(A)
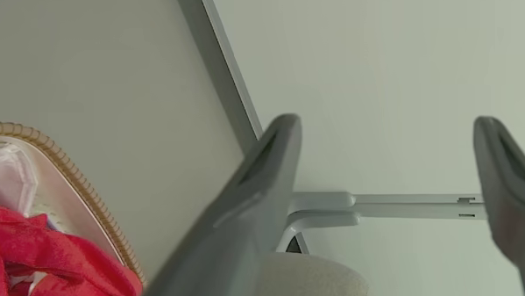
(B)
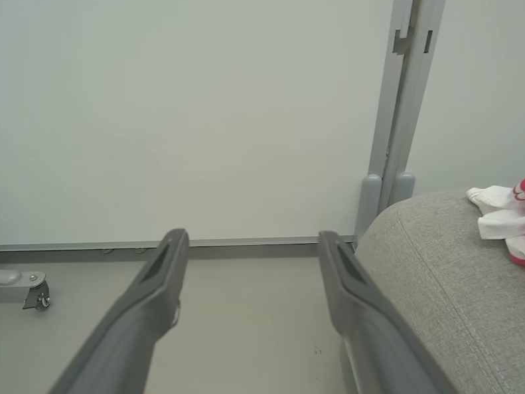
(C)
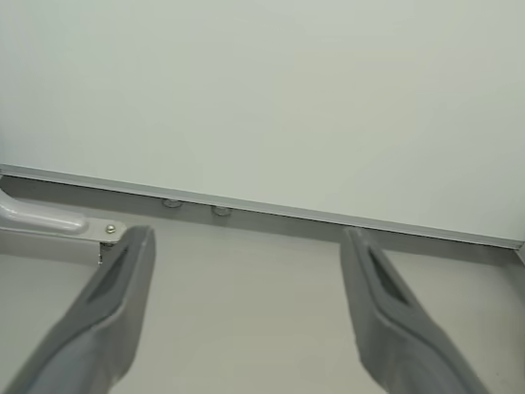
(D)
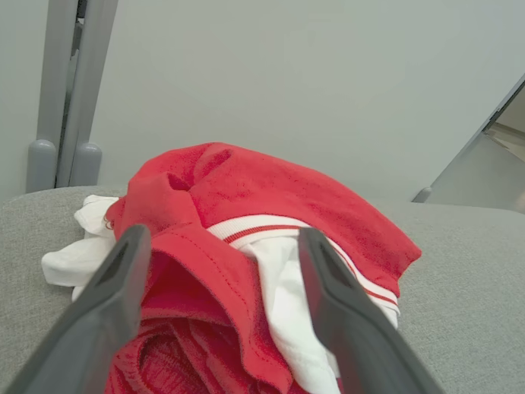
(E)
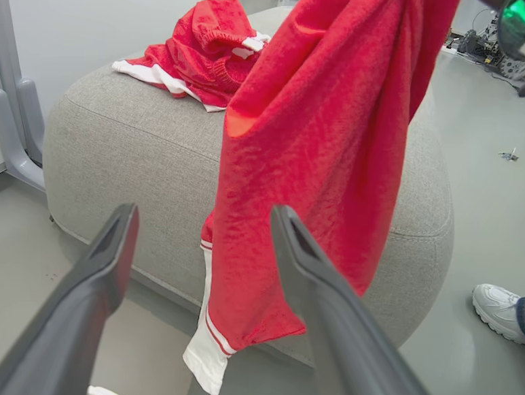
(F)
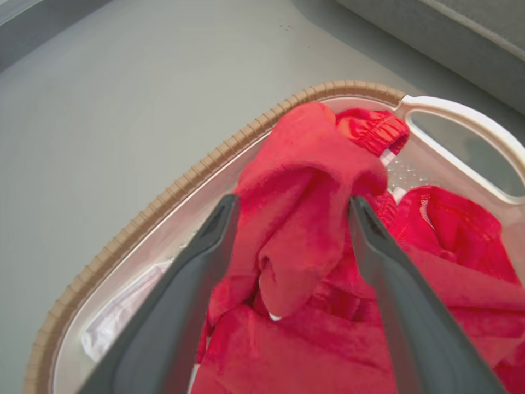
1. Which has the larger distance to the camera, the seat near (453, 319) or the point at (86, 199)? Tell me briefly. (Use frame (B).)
The point at (86, 199) is more distant.
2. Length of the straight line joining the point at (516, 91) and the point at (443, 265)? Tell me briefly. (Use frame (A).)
Close to 52.6 cm.
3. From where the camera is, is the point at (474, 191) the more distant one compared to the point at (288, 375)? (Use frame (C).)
Yep.
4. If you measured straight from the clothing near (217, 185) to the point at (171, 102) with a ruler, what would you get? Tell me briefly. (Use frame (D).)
I'd say 43.7 cm.
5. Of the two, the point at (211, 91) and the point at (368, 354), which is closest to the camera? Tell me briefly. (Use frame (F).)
The point at (368, 354) sits closer.
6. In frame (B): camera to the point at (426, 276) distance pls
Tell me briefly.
The depth is 32.4 cm.
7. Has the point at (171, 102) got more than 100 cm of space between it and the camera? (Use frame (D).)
Nope.
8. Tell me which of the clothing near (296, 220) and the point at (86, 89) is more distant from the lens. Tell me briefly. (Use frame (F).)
Probably the point at (86, 89).
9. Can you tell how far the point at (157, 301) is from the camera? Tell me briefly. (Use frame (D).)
16.0 cm or so.
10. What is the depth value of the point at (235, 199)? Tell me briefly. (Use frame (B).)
Depth: 71.9 cm.
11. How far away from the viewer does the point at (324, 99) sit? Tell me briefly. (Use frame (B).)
Maybe 62.0 cm.
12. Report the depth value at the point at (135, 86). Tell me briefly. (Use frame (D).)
The depth is 55.3 cm.
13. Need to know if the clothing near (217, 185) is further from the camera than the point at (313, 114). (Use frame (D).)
Nope.
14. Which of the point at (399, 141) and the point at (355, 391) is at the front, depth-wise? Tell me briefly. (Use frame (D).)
The point at (355, 391), by the look of it.
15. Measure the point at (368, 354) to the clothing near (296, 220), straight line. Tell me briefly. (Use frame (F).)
Around 8.3 cm, point to point.
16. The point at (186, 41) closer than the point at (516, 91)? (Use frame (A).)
Nope.
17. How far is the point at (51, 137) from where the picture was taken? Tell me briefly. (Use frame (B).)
That's 63.6 cm.
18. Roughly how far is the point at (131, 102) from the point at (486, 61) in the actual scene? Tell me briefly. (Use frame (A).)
I'd say 55.8 cm.
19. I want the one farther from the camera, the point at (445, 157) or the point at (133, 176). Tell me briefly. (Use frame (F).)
The point at (133, 176) is the more distant one.
